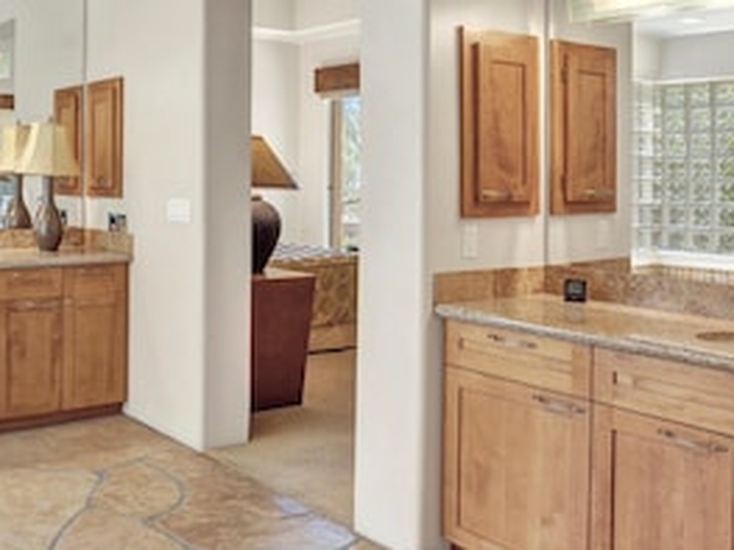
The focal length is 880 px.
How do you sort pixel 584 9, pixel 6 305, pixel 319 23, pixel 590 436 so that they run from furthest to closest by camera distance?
pixel 319 23, pixel 6 305, pixel 584 9, pixel 590 436

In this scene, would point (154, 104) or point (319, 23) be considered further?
point (319, 23)

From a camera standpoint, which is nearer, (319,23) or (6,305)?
(6,305)

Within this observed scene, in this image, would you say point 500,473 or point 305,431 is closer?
point 500,473

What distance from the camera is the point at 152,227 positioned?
15.1ft

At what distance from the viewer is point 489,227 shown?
3406 millimetres

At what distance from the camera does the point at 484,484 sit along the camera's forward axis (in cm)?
321

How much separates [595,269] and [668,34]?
0.88 m

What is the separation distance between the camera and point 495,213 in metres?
3.39

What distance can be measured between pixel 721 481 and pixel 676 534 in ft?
0.71

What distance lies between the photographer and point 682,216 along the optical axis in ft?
11.1

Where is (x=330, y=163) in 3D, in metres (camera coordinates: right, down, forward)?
(-0.37, -1.06, 8.39)

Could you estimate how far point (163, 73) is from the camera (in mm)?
4425

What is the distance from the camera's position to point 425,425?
129 inches

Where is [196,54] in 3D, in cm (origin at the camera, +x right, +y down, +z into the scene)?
(-83, -108, 418)

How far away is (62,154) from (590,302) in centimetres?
280

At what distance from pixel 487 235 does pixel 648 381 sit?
2.79 ft

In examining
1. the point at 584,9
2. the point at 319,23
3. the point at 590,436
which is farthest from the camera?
the point at 319,23

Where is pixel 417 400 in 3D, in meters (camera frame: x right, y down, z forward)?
(0.15, 0.43, 3.28)

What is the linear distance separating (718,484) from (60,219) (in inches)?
138

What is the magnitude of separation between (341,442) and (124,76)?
228 cm

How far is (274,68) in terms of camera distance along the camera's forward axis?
327 inches

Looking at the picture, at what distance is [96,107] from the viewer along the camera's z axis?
16.2 feet
